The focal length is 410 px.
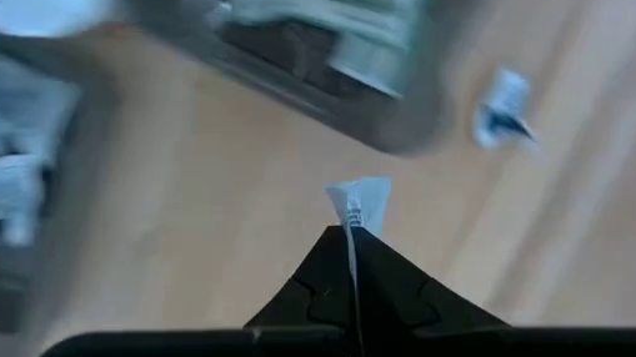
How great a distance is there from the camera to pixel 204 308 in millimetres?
257

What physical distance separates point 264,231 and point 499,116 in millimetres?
160

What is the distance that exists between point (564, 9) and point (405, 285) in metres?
0.241

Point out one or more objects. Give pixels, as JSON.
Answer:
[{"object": "small white packet", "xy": [359, 205]}]

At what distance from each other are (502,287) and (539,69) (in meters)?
0.151

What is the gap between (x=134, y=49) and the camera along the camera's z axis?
202mm

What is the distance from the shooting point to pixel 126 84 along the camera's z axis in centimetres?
20.6

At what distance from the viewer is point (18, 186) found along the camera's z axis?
20.1 cm

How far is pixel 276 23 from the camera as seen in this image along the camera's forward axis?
20.8cm

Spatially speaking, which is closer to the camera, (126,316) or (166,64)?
(166,64)

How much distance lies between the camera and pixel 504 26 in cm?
23.4

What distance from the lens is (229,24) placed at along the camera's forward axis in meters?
0.206

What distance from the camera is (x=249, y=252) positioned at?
0.250m

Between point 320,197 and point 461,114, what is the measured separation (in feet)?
0.324

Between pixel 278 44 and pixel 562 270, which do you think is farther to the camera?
pixel 562 270

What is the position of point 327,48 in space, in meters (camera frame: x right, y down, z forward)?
(0.005, -0.070, 0.216)

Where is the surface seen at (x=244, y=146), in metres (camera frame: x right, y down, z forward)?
(-0.042, -0.018, 0.228)
